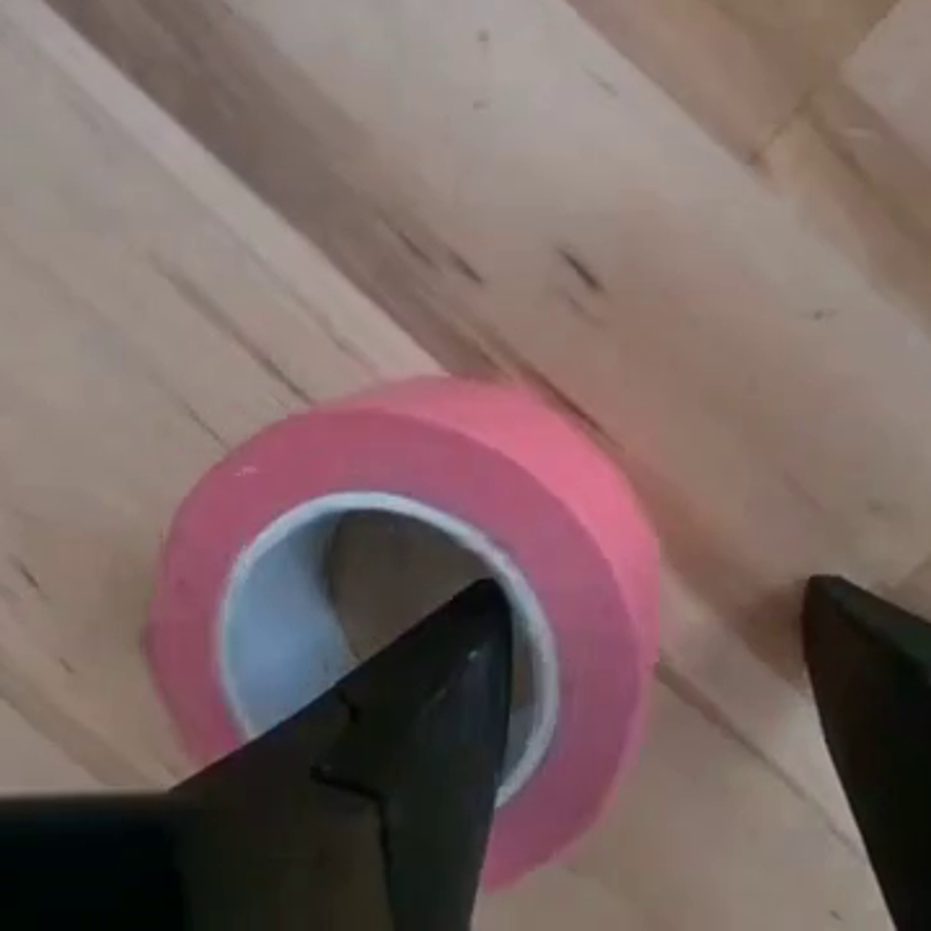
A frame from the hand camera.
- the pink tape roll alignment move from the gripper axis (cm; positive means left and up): [+2.6, +2.6]
